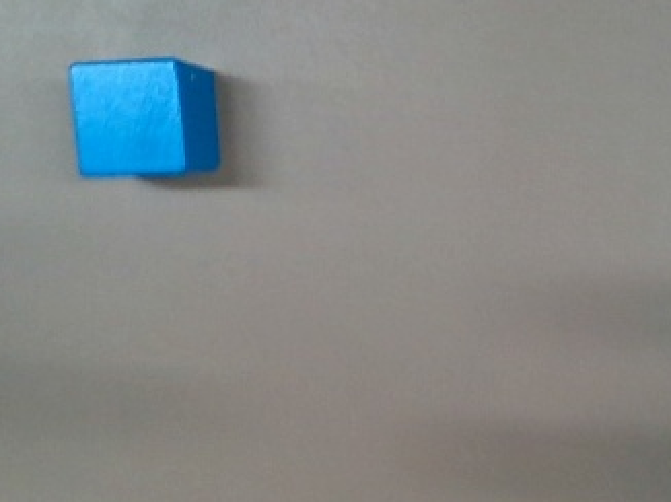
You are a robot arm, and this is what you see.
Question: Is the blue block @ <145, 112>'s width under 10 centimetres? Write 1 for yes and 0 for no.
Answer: 1

